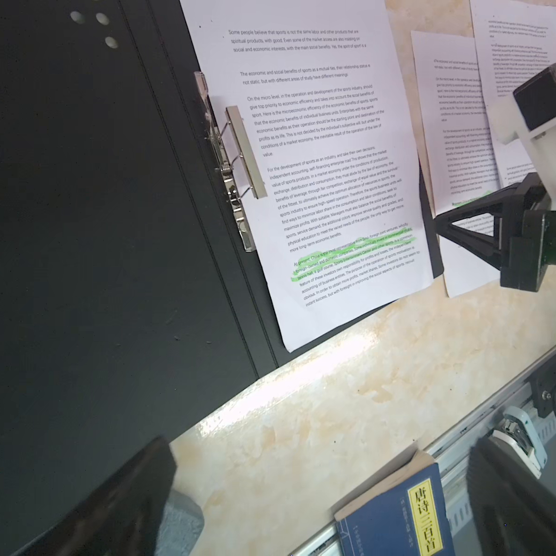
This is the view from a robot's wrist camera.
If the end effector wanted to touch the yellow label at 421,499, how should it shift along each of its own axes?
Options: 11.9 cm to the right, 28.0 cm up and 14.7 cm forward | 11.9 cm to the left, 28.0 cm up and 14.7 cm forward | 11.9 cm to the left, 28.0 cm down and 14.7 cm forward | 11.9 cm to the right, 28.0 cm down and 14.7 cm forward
11.9 cm to the right, 28.0 cm down and 14.7 cm forward
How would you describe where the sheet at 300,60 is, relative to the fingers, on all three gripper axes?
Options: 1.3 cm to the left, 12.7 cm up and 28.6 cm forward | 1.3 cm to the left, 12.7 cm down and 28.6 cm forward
1.3 cm to the left, 12.7 cm up and 28.6 cm forward
